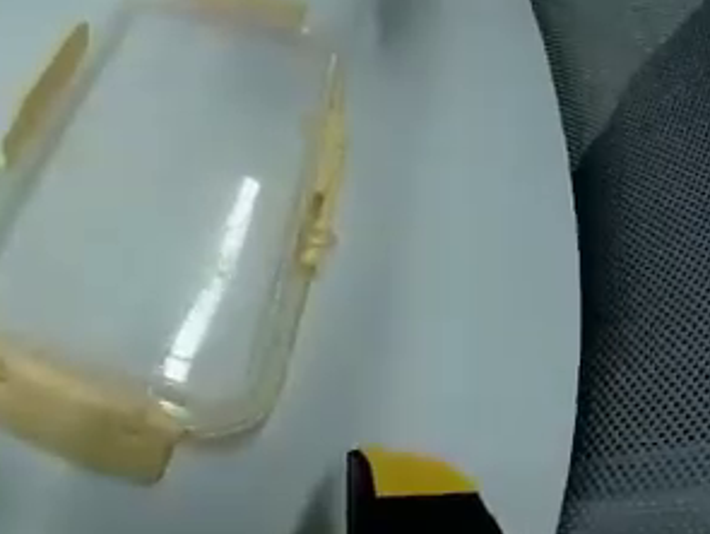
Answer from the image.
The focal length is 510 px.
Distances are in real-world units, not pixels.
The straight-line distance between point 95,321 and point 46,260 is 27 millimeters.
Seen from the camera, of point 436,58 and point 249,236 the further one is point 436,58.
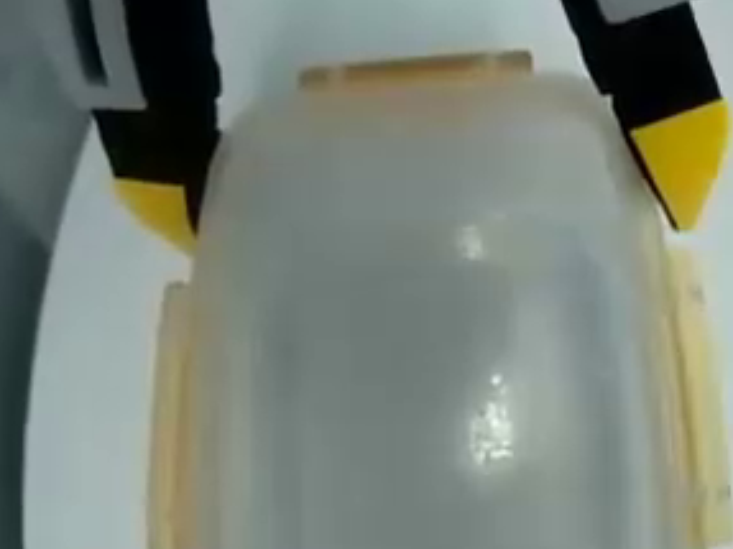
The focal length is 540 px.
The straight-line distance between point 44,105 and point 504,164 is 261 millimeters.
Seen from the camera, of point 473,29 and point 294,422 the further one is point 473,29.
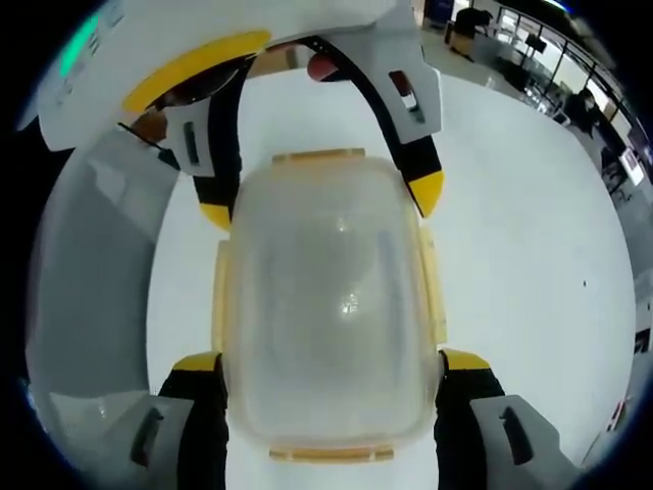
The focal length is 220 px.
The straight-line distance between point 460,109 and point 500,270 is 291 millimeters.
Seen from the camera, of point 460,109 and point 461,328 the further one is point 460,109.
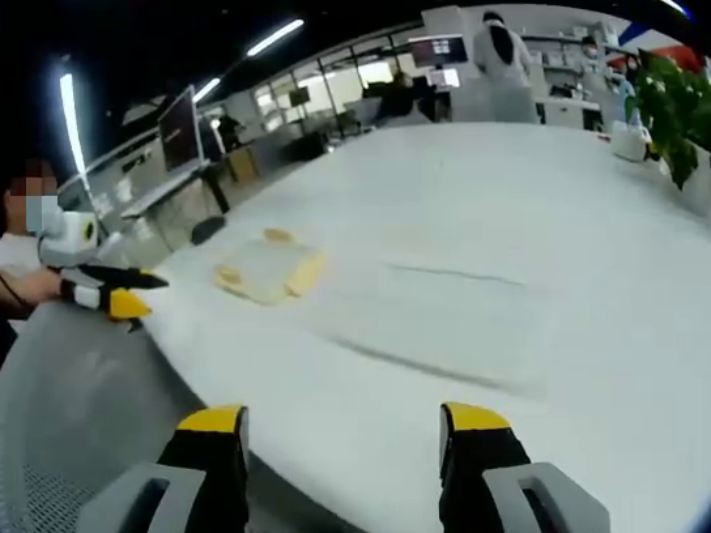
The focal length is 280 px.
The straight-line distance between point 411,69 and point 464,186 is 4706 millimeters.
Seen from the camera, of point 243,310 and point 411,69 the further one is point 411,69.
